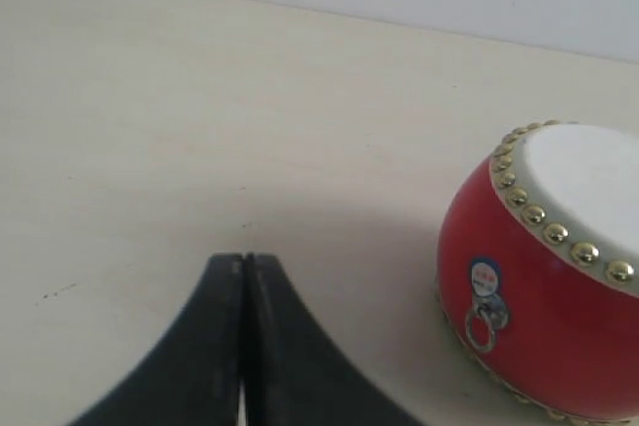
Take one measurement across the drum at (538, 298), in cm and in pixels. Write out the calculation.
Real size ≈ 13.6 cm
Edge pixels: (538, 124), (538, 404)
Size in pixels = 404 − 124 = 280 px
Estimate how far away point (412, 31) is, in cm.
66.4
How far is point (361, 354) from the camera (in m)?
0.317
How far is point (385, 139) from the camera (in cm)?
48.4
